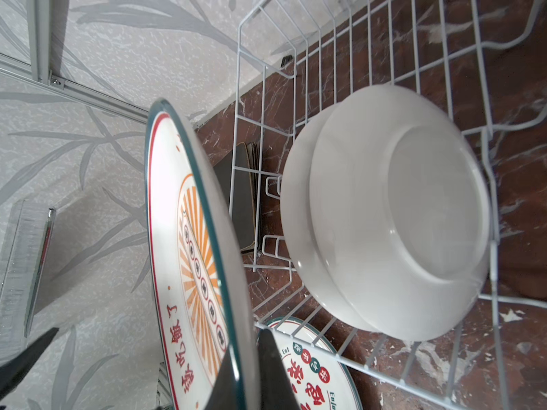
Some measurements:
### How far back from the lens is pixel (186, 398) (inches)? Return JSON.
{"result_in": 6.2}

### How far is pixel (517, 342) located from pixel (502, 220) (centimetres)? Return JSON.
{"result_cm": 10.1}

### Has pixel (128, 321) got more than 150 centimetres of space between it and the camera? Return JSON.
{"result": false}

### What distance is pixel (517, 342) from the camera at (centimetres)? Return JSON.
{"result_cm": 22.7}

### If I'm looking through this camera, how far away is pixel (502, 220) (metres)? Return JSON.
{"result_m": 0.244}

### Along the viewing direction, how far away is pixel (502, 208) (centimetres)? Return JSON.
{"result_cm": 24.4}

